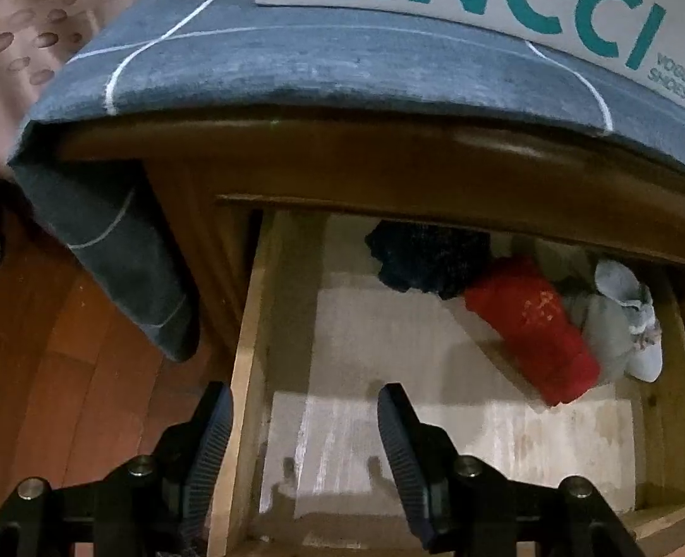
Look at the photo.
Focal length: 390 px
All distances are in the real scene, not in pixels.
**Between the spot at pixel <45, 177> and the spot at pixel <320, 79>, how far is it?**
0.110 m

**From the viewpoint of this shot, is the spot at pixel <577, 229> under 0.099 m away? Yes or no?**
no

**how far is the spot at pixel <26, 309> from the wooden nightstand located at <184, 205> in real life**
0.632 m

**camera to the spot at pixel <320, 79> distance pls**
0.079 m

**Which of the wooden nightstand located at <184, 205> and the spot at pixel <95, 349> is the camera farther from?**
the spot at pixel <95, 349>

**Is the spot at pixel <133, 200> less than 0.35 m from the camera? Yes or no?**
yes

